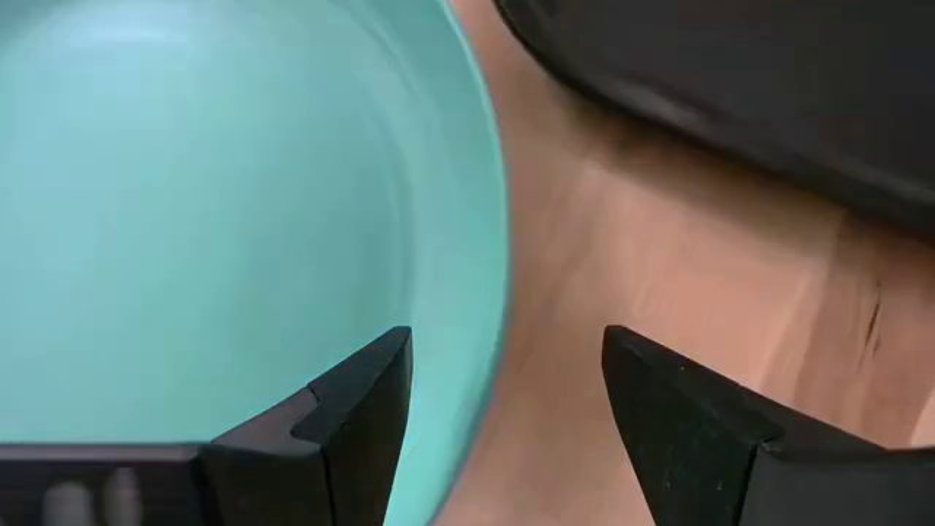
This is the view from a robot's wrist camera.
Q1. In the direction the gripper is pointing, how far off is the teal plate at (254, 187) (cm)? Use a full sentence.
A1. Moving straight along its axis, the tool tip reaches the level of the teal plate at (254, 187) after 5.5 cm.

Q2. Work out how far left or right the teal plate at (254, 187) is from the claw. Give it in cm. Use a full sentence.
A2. Compared with the fingertips, the teal plate at (254, 187) sits off to the side by 8.0 cm left.

